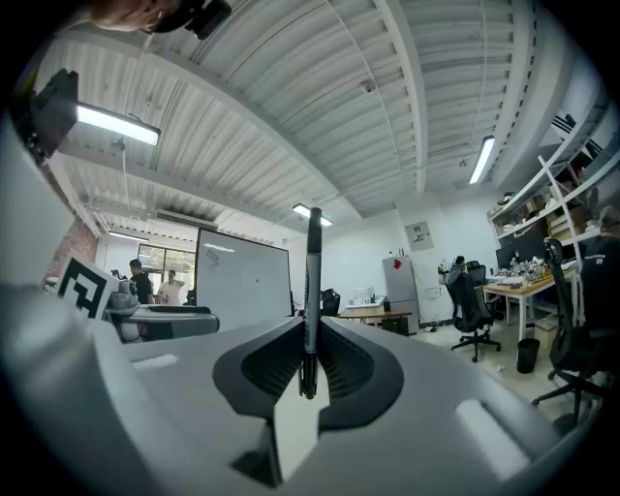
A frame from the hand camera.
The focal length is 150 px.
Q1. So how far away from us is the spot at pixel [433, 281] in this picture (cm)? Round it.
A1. 230

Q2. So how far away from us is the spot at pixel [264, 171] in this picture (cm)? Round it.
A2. 203

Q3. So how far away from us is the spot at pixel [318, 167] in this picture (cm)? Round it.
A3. 193

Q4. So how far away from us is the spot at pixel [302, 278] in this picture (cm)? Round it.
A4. 441

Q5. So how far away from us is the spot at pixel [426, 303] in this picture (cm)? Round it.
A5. 229

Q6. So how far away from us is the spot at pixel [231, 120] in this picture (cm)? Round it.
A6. 116

